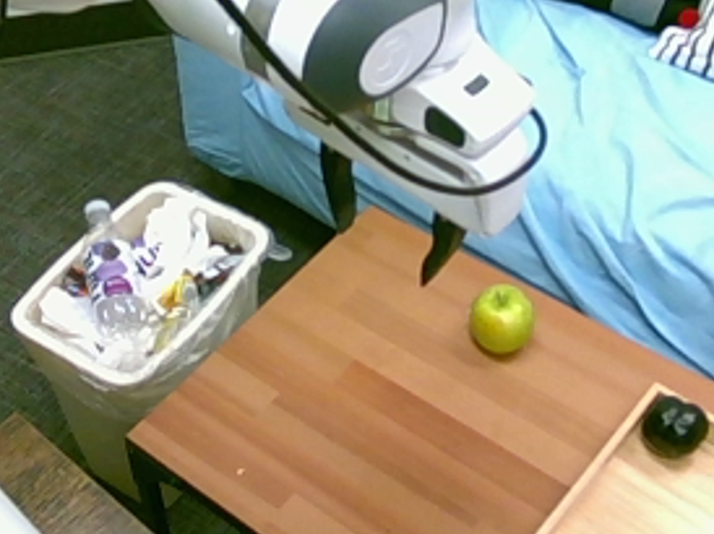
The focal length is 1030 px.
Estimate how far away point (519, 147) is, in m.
0.698
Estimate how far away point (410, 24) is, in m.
0.581
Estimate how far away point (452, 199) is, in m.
0.735
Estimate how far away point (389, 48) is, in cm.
58.0
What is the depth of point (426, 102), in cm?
67.4
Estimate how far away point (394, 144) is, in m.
0.747
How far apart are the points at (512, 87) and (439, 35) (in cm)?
9.3
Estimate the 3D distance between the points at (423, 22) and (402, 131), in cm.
15.4
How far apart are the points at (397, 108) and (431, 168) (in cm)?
6.4
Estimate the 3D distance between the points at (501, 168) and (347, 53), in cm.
17.4
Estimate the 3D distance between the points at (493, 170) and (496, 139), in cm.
2.1
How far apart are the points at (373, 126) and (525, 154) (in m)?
0.113
